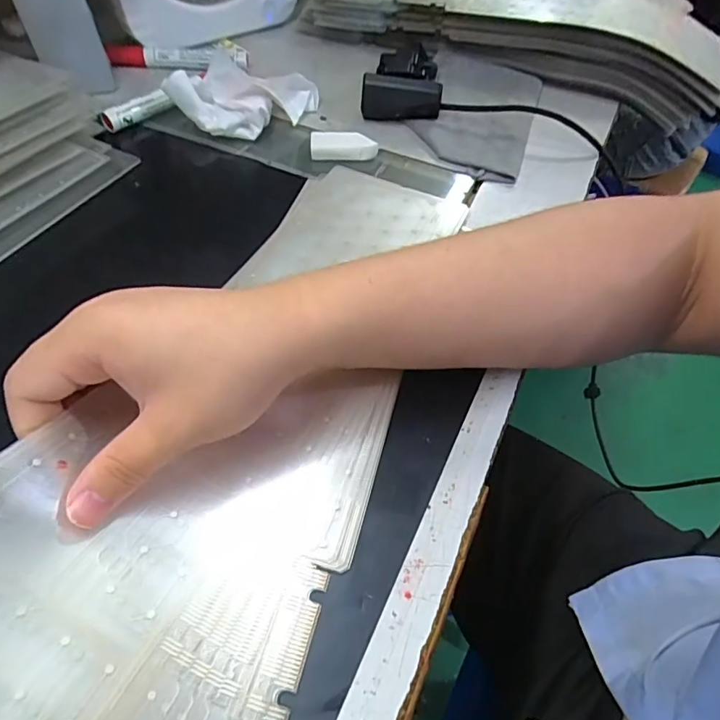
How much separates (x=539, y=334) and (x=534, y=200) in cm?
19.9

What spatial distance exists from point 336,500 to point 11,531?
0.128 metres

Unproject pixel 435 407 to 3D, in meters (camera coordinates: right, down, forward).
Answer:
(0.042, 0.027, 0.264)

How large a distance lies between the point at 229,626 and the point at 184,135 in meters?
0.390

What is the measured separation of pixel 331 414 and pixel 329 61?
446 mm

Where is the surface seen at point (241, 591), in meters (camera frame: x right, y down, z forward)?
(-0.050, 0.098, 0.198)

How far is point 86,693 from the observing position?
0.529 feet

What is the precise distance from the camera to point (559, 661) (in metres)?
0.375

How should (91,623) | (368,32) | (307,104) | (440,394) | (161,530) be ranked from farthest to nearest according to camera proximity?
(368,32) → (307,104) → (440,394) → (161,530) → (91,623)

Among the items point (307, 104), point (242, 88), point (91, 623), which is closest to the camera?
point (91, 623)

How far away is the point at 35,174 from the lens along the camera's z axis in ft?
1.157

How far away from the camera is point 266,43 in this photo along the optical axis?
54.7 cm

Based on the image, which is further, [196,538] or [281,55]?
[281,55]

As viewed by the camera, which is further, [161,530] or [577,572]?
[577,572]

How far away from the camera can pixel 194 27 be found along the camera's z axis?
517mm

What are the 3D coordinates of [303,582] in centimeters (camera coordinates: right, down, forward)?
(-2.5, 9.7, 20.4)

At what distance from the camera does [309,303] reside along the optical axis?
0.691 feet

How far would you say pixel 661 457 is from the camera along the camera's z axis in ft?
4.049

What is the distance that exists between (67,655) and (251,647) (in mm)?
65

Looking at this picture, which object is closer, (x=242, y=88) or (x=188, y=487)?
(x=188, y=487)

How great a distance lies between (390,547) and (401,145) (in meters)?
0.350

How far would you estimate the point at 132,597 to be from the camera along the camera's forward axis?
186mm

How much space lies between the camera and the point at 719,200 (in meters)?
0.261
